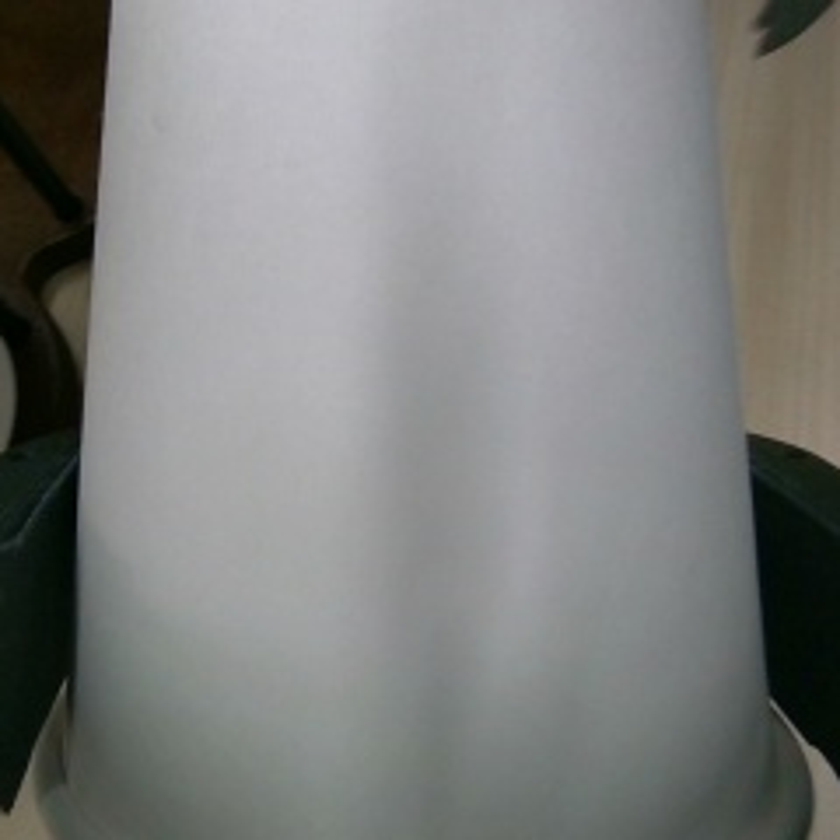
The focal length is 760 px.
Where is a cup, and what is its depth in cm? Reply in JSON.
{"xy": [404, 351], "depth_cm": 5.7}
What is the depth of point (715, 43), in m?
0.209
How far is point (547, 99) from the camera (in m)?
0.058
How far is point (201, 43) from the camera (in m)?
0.060
